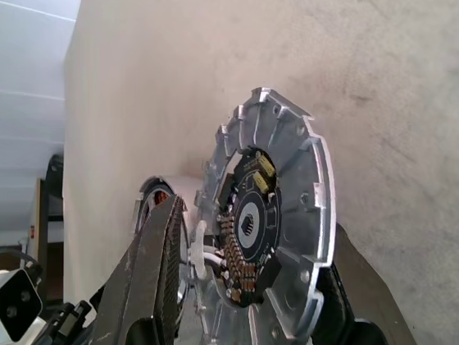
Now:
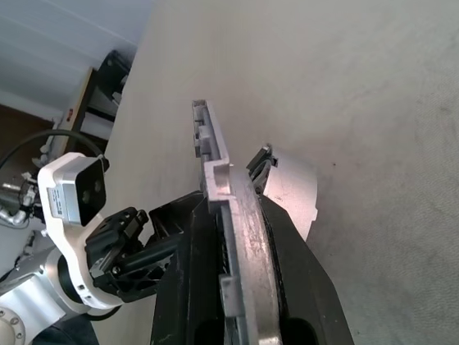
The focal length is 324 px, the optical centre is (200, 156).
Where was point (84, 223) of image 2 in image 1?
[16, 339]
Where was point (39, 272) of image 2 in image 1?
out of view
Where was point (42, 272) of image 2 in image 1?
out of view
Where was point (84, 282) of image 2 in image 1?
out of view
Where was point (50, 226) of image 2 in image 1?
out of view
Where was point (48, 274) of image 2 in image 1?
out of view
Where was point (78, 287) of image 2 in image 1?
out of view
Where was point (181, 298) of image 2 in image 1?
on the gripper
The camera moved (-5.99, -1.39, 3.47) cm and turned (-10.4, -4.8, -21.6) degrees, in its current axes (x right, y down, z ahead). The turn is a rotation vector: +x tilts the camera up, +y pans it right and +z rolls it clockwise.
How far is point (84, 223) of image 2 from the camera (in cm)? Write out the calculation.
Match in image 1: (16, 339)
Lens distortion: small
Corrected for the turn = (16, 339) rotated by (10.4, 4.8, 21.6) degrees = (22, 198)
Disparity in x = 22 − 84 = -62 px
Pixels from centre = 22 − 200 = -178 px
Depth = (focal length × move right − pixels from centre × move ahead) ÷ disparity = (324 × (-5.99) − (-178) × 3.47) ÷ (-62) = (-1940.76 − (-617.66)) ÷ (-62) = -1323.1 ÷ (-62) = 21.3 cm
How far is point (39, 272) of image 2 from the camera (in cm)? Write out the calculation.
Match in image 1: out of view, so can't triangulate
Depth ≈ 23.3 cm
